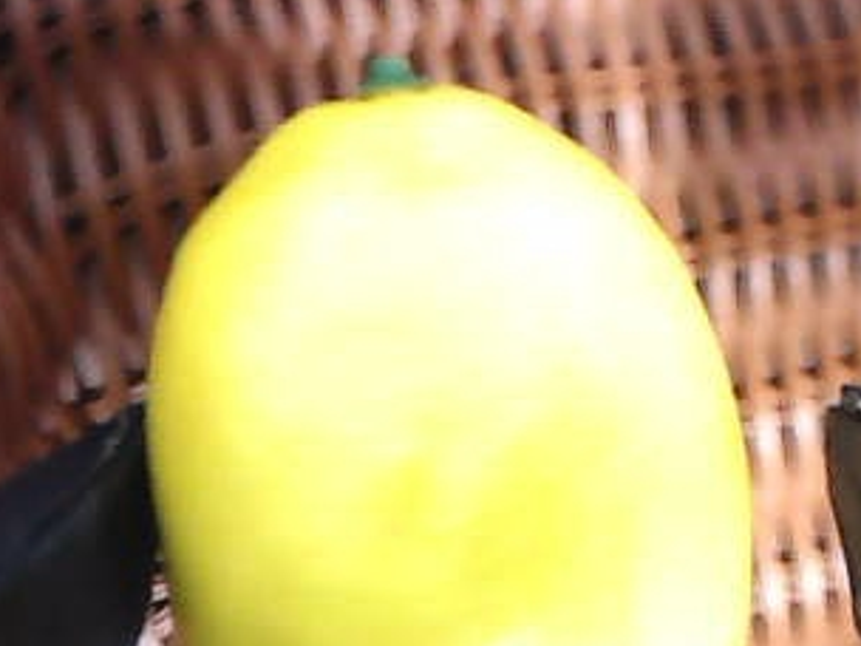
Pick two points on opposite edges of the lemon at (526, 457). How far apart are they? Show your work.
Real span ≈ 5.3 cm
Edge pixels: (151, 457), (746, 457)
Span in pixels = 746 - 151 = 595 px
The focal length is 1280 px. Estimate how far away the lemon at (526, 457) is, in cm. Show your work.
Distance from the camera = focal length · real span / span in pixels = 1280 · 5.3 / 595 = 11.4 cm
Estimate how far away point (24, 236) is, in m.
0.146
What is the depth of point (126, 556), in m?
0.117
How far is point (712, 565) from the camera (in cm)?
11.1
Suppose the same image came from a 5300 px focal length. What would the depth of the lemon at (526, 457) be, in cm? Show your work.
Distance from the camera = focal length · real span / span in pixels = 5300 · 5.3 / 595 = 47.2 cm
